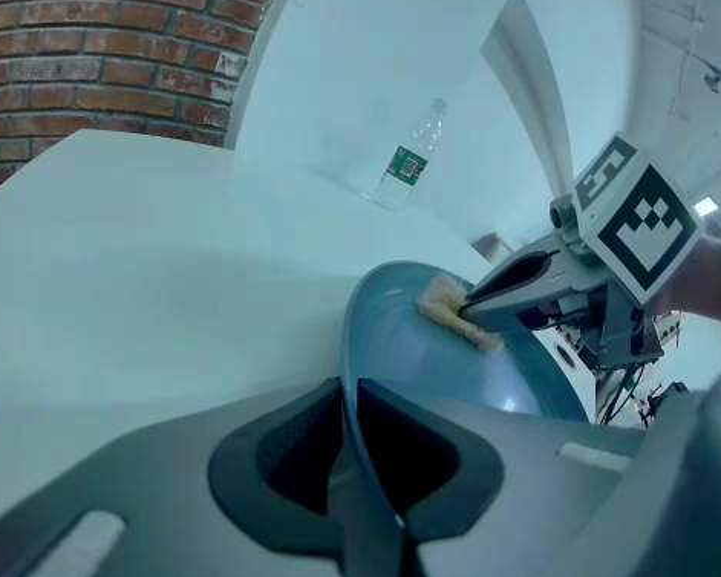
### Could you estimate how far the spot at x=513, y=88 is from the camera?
From where the picture was taken, the spot at x=513, y=88 is about 661 mm away.

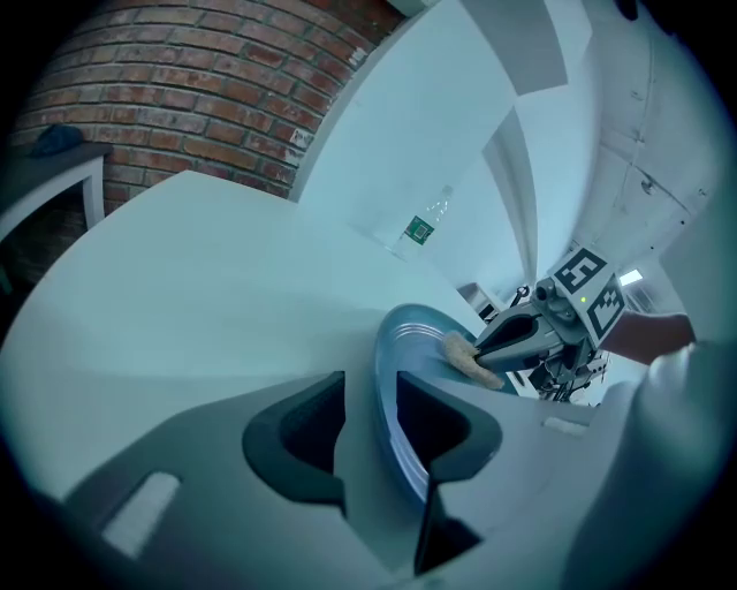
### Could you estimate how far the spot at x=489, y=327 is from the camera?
From where the picture was taken, the spot at x=489, y=327 is about 209 mm away.

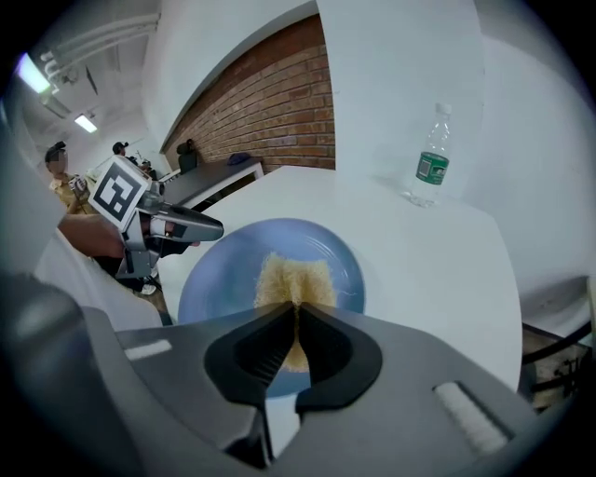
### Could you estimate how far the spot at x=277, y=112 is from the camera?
From where the picture was taken, the spot at x=277, y=112 is about 624 mm away.

